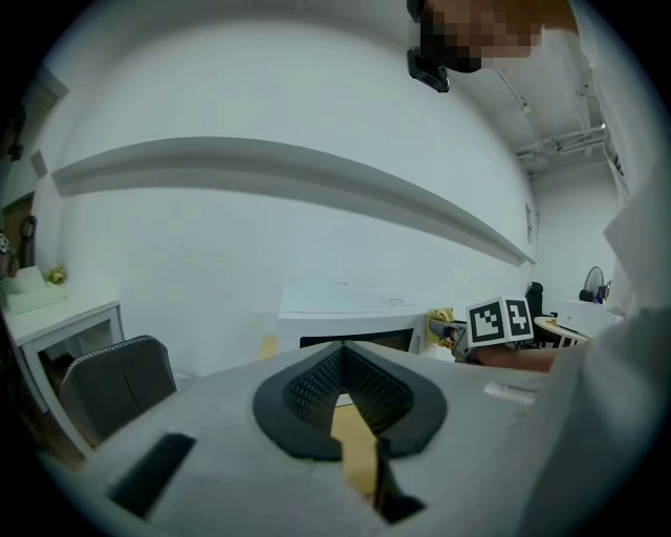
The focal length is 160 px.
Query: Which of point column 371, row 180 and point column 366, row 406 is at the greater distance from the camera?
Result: Point column 371, row 180
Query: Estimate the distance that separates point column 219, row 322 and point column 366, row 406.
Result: 74.6 cm
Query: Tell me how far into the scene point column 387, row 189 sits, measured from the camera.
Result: 73.9 cm
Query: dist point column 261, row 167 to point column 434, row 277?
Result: 112.4 cm
